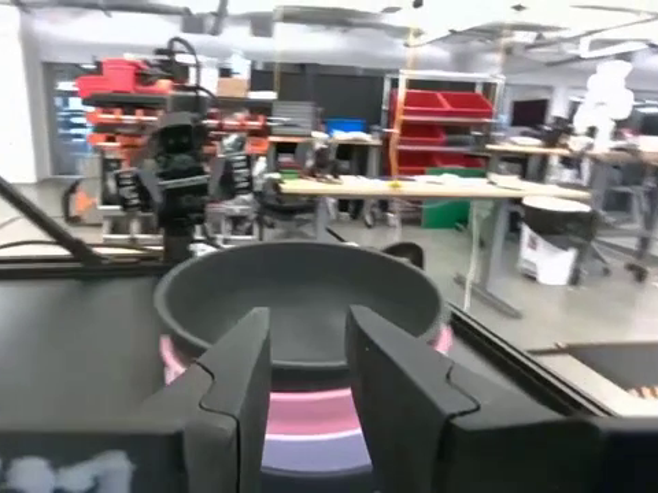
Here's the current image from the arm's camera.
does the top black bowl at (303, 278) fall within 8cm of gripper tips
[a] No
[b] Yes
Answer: [a]
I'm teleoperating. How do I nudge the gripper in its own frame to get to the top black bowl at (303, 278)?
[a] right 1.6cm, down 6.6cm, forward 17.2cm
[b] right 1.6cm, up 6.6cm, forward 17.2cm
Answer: [a]
